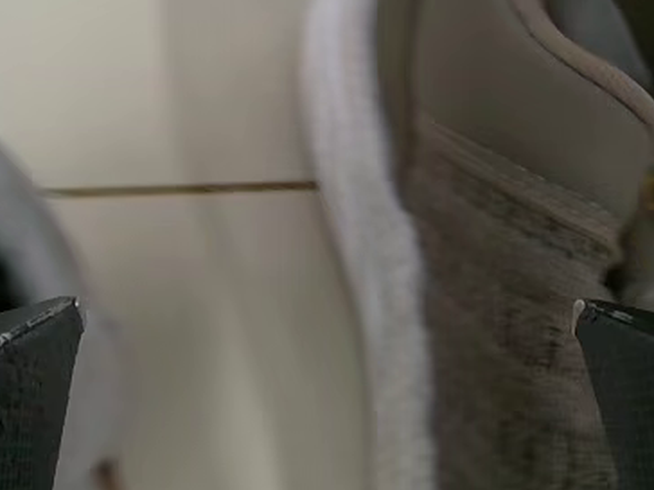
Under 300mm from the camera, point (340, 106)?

yep

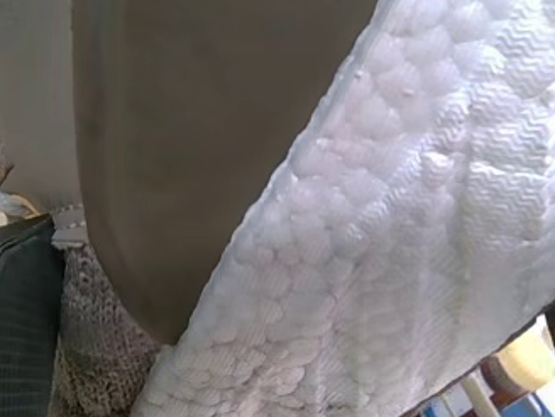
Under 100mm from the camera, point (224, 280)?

yep

